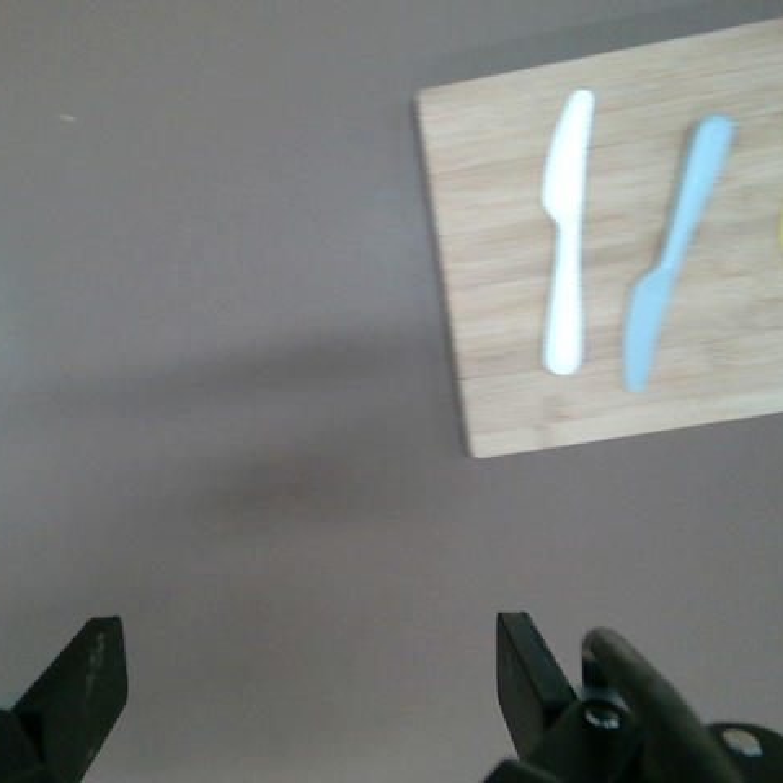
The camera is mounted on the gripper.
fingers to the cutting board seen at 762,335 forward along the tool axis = 0.246 m
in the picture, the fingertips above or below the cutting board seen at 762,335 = Below
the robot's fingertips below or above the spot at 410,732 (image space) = Above
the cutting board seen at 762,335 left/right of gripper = Right
